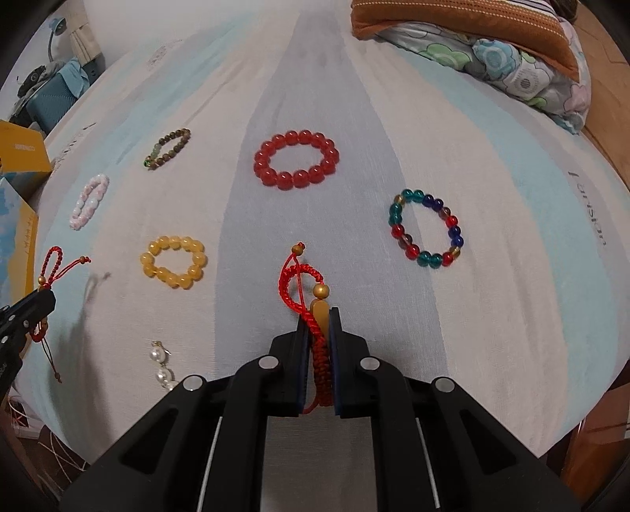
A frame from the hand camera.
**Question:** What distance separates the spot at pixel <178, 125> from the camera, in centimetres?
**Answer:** 24.5 cm or so.

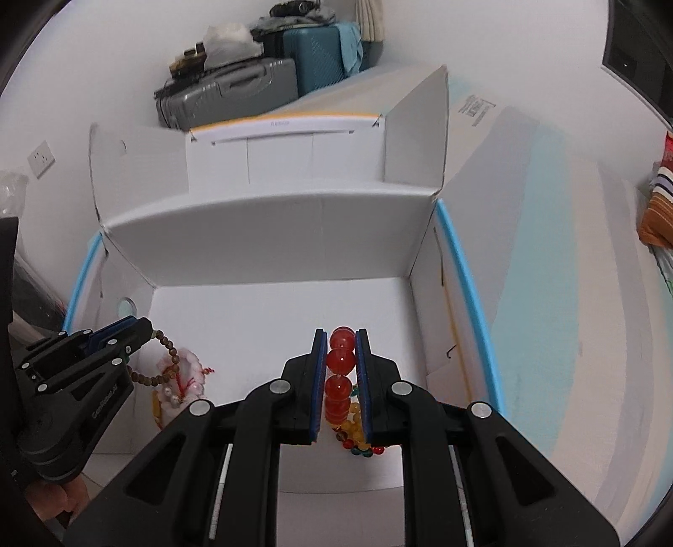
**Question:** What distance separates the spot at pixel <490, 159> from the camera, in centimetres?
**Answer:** 49.2 cm or so.

